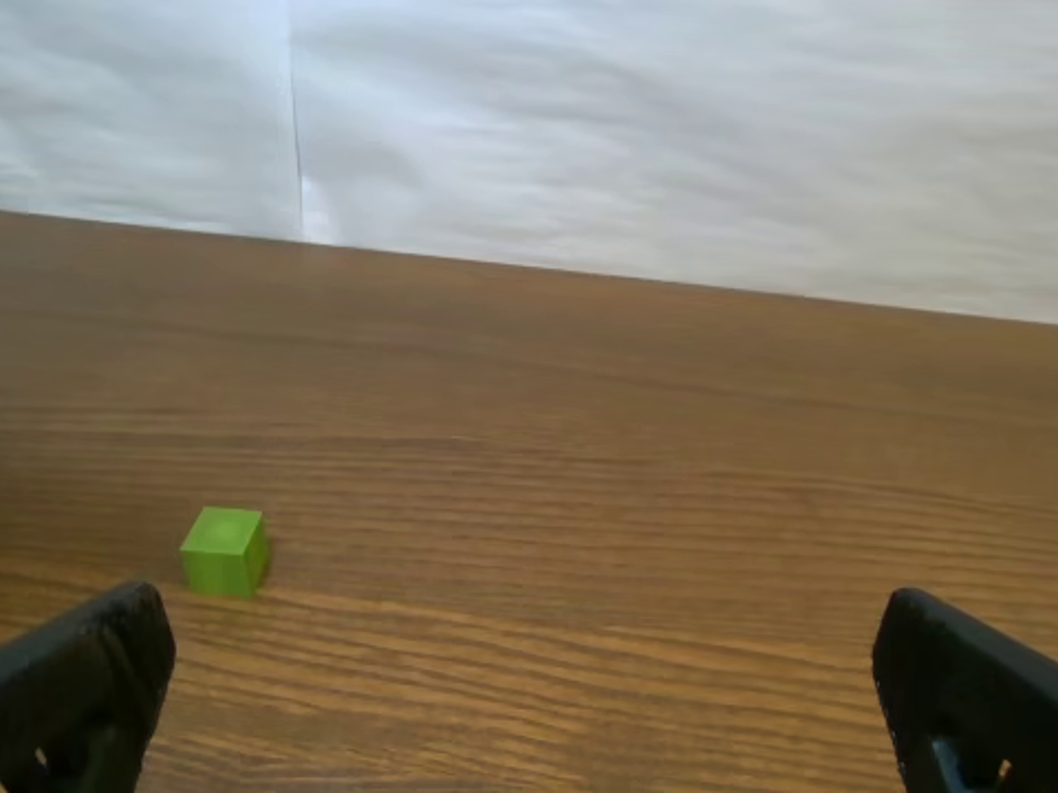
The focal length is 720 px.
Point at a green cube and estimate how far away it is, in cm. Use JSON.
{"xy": [225, 542], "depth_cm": 30.3}
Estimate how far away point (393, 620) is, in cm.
30.5
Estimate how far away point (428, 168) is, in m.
0.593
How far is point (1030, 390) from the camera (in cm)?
52.6
